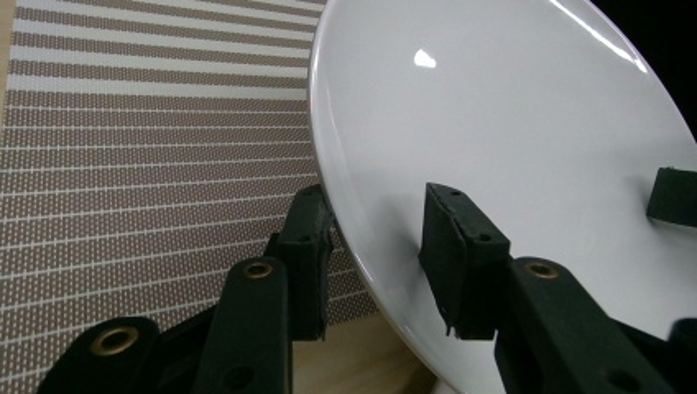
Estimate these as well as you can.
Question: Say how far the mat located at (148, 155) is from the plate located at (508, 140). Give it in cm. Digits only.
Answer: 17.8

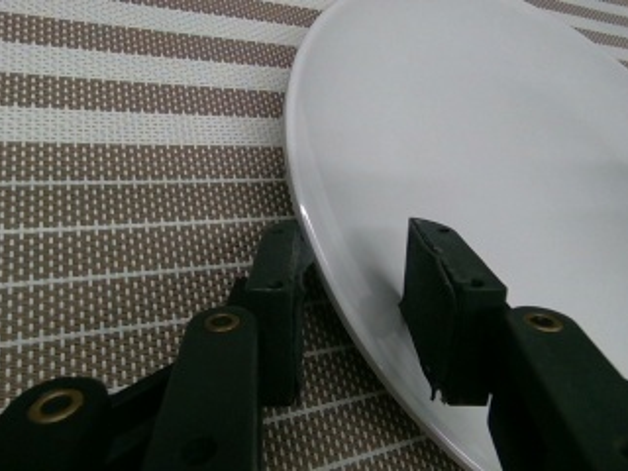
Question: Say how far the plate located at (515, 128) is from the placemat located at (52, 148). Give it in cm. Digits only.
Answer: 16.4

